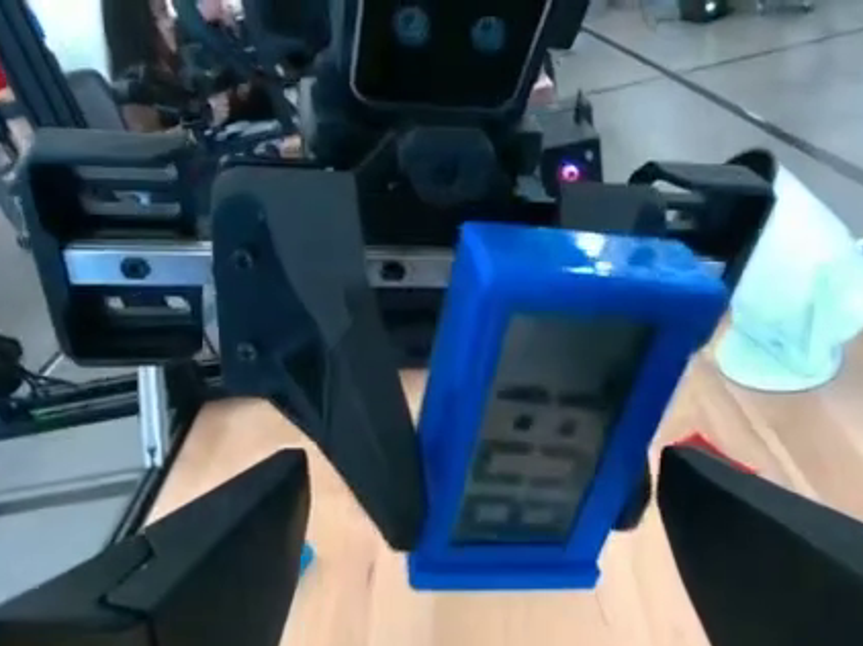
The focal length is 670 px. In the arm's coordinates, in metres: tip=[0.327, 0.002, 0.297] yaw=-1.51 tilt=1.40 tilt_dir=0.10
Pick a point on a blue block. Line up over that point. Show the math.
Blue block: at (555, 409)
Spot straight below the gripper: (493, 476)
Offset right in the picture ≈ 0.011 m
Offset up in the picture ≈ -0.004 m
Picture right, in the arm's axes = (cos(yaw), sin(yaw)) = (cos(-1.51), sin(-1.51)) = (0.061, -0.998)
Picture up, in the arm's axes = (-sin(yaw), cos(yaw)) = (0.998, 0.061)
Move = offset right · picture right + offset up · picture up = 0.011 · (0.061, -0.998) + (-0.004) · (0.998, 0.061) = (-0.003, -0.011) m
New position = tip + move = (0.327, 0.002) + (-0.003, -0.011) = (0.324, -0.009) m
Distance to move = √((-0.003)² + (-0.011)²) = 0.011 m
Lined up already (within 0.02 m)? 0.011 < 0.02, so yes
